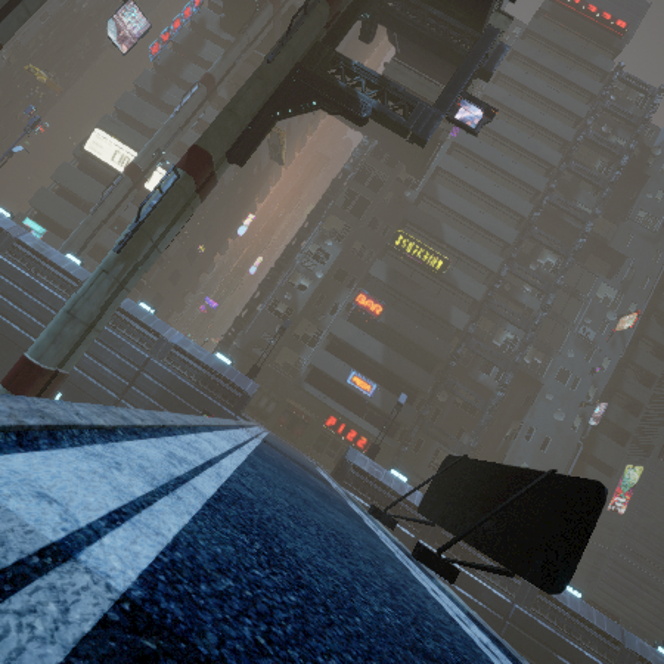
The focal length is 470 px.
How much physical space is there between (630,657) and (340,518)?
29180 millimetres

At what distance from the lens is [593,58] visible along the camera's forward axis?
46.3m

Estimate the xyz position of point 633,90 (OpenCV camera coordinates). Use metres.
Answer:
(30.72, -24.85, 49.88)

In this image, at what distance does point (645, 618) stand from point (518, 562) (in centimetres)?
3925

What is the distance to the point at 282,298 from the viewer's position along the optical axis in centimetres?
3976

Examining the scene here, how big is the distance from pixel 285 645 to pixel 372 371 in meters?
36.8

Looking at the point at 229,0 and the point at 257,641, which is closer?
the point at 257,641

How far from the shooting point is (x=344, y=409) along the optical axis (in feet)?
122

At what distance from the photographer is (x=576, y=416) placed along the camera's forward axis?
42.4 metres

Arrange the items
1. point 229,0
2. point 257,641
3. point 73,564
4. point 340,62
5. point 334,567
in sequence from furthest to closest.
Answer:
point 229,0
point 340,62
point 334,567
point 257,641
point 73,564

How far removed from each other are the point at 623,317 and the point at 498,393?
14993 mm

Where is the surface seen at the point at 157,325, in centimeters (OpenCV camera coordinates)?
(-1066, -44, 2789)

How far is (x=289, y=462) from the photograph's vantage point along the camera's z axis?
13019mm

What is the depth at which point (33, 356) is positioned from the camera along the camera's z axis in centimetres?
1409

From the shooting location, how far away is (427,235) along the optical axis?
4113cm

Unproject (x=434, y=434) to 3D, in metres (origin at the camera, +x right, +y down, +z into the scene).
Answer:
(8.39, 8.47, 40.64)

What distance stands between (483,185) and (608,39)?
69.4 ft

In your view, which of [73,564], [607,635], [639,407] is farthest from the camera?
[639,407]

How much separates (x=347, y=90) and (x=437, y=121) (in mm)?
3758

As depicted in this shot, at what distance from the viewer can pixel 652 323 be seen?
46563 millimetres

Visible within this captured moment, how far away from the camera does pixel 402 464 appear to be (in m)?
38.0

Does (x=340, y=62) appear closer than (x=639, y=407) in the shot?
Yes
